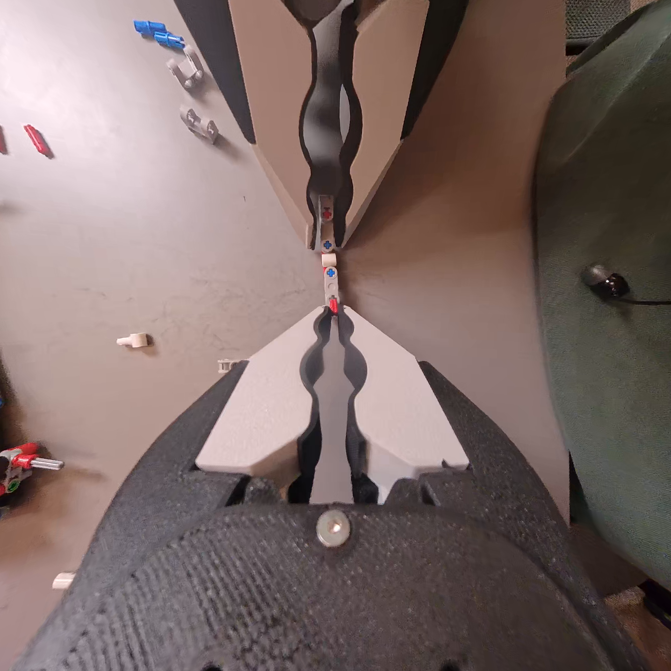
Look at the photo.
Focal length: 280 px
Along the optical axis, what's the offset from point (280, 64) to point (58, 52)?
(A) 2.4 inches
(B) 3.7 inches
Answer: (A) 2.4 inches
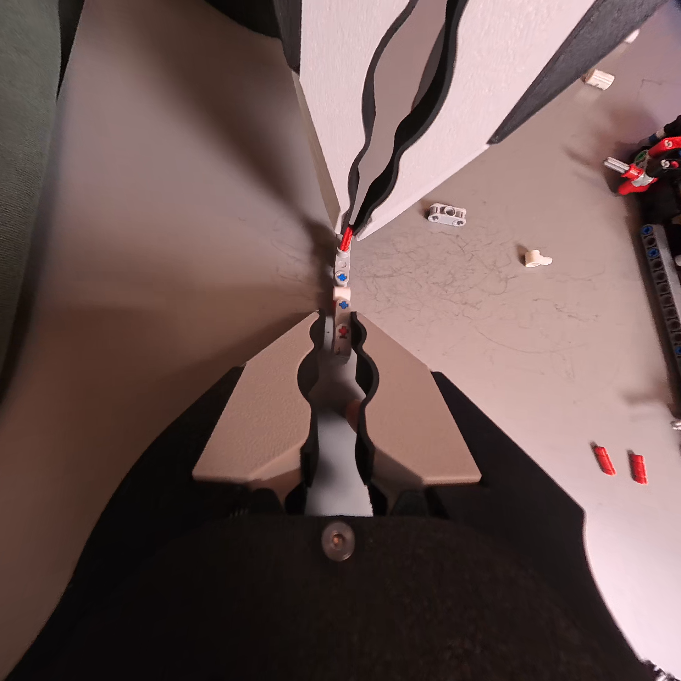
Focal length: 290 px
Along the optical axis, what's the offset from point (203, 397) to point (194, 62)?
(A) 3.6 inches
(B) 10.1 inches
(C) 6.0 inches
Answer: (A) 3.6 inches
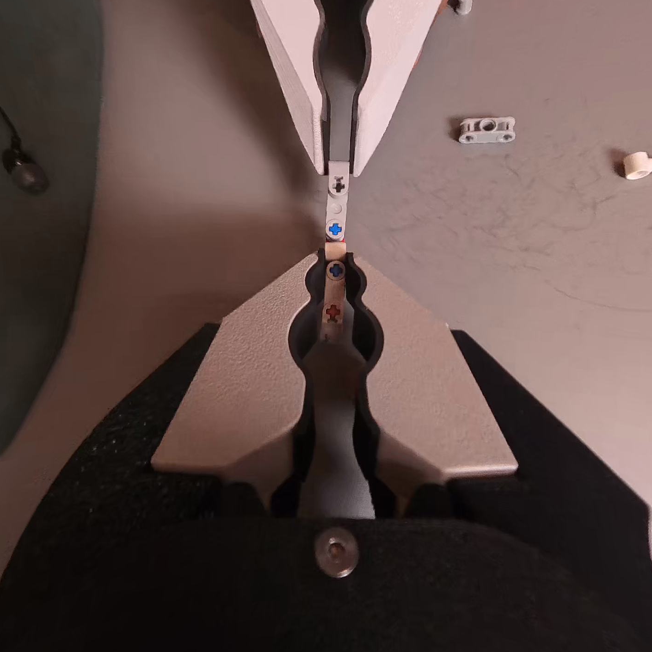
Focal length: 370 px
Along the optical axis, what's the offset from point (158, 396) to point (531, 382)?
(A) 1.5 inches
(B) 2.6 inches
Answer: (B) 2.6 inches
